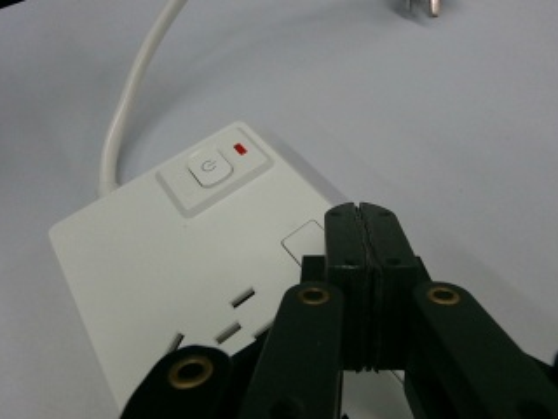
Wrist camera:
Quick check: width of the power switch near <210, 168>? 12 millimetres
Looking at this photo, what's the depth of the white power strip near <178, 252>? 124 millimetres
